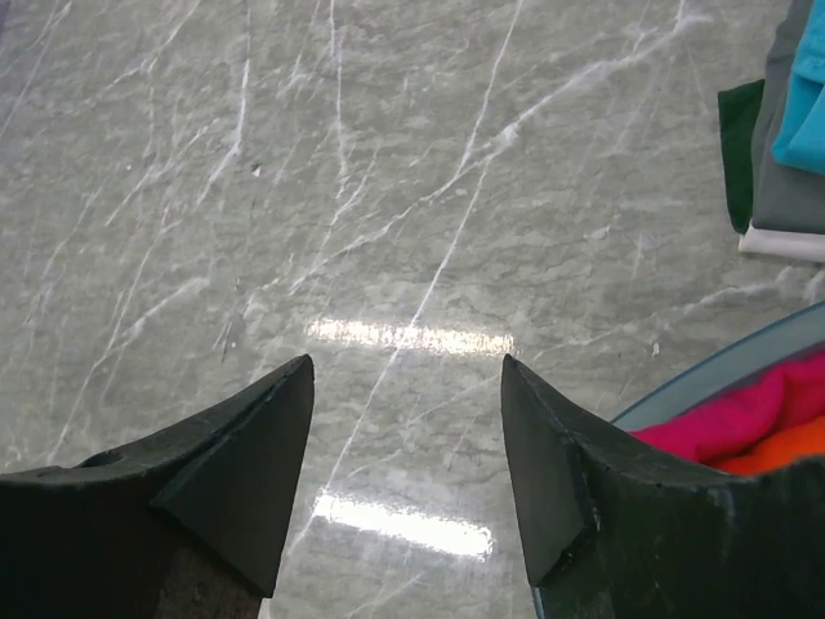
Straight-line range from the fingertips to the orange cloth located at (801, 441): 0.179 m.
